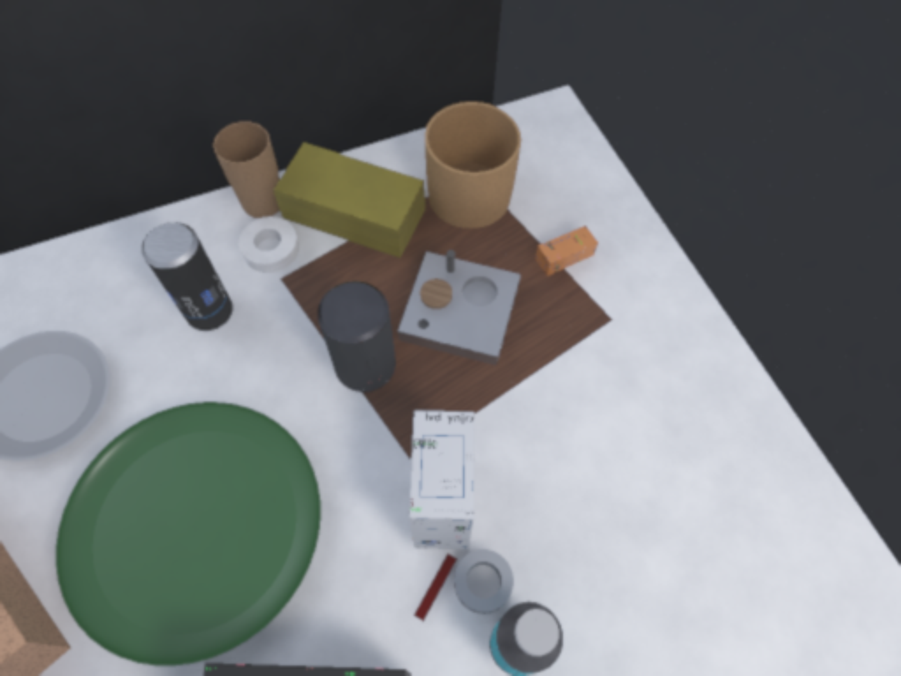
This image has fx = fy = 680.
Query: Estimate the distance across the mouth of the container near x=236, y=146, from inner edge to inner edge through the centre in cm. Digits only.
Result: 5.7
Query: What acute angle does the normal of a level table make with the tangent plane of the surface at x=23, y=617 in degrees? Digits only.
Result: 0
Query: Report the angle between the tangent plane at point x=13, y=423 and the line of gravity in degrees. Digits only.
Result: 90
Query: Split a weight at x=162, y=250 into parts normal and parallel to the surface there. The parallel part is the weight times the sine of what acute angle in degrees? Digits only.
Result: 0
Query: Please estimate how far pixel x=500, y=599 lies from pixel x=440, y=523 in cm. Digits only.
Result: 11.5
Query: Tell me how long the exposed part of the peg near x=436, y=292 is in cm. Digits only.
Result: 0.6
